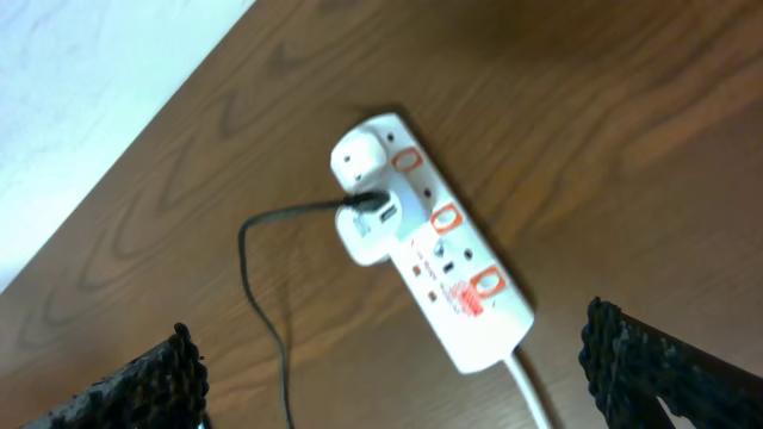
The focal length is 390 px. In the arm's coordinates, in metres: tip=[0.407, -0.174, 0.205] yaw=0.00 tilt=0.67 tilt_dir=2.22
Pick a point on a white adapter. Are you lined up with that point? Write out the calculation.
White adapter: at (420, 232)
Going straight down, the gripper lands at: (500, 287)
Gap right in the image ≈ -0.057 m
Gap up in the image ≈ 0.038 m
Image right, in the arm's axes = (cos(yaw), sin(yaw)) = (cos(0.00), sin(0.00)) = (1.000, 0.000)
Image up, in the arm's axes = (-sin(yaw), cos(yaw)) = (0.000, 1.000)
Move = gap right · image right + gap up · image up = -0.057 · (1.000, 0.000) + 0.038 · (0.000, 1.000) = (-0.057, 0.038) m
Target = tip + move = (0.407, -0.174) + (-0.057, 0.038) = (0.350, -0.136) m
Length of the move = √((-0.057)² + 0.038²) = 0.069 m
Lined up (within 0.02 m)? 0.069 ≥ 0.02, so no
